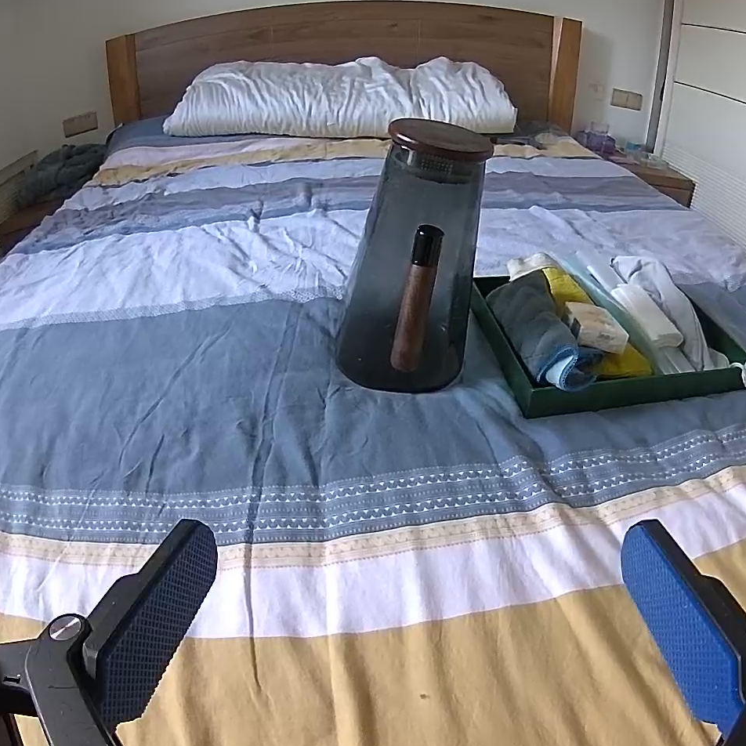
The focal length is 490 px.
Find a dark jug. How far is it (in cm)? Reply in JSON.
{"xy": [404, 320], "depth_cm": 36.7}
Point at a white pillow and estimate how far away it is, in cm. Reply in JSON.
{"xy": [265, 97], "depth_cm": 118.0}
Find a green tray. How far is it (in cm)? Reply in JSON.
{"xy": [535, 398], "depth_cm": 41.8}
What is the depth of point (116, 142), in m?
1.25
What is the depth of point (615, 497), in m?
0.36
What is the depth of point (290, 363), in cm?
47.1
